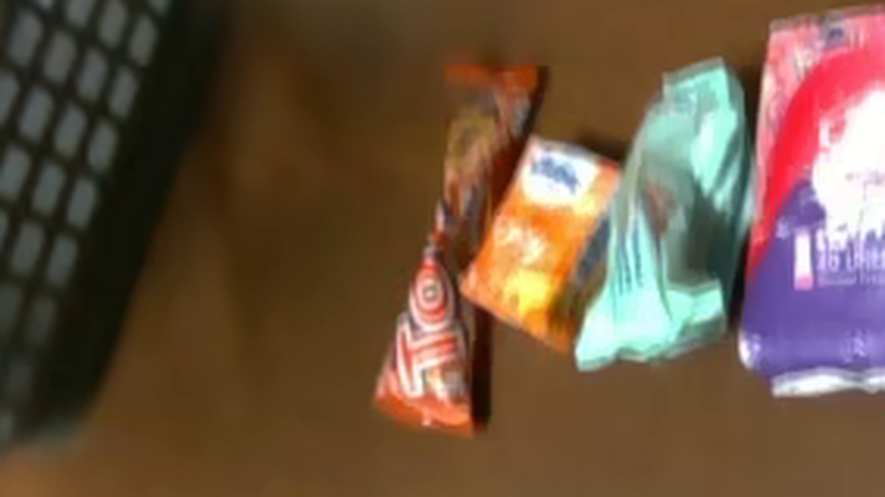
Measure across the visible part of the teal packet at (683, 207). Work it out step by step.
True size ≈ 11.2 cm
Edges: (646, 358), (720, 64)
Size in the image = √((720 - 646)² + (358 - 64)²) = 303 px
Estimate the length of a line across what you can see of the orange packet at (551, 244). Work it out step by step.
True size ≈ 7.5 cm
Edges: (511, 325), (595, 157)
Size in the image = √((595 - 511)² + (325 - 157)²) = 188 px
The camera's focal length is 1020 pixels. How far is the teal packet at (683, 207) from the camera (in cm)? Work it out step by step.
Depth = focal length · true size / size in the image = 1020 · 11.2 / 303 = 37.7 cm
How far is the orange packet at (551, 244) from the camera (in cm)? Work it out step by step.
Depth = focal length · true size / size in the image = 1020 · 7.5 / 188 = 40.7 cm
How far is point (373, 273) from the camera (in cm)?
50.7
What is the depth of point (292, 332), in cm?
52.5
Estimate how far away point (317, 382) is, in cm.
50.2
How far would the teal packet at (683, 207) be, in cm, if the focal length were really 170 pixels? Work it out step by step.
Depth = focal length · true size / size in the image = 170 · 11.2 / 303 = 6.3 cm
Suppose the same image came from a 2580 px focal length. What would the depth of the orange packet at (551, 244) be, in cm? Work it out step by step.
Depth = focal length · true size / size in the image = 2580 · 7.5 / 188 = 102.9 cm
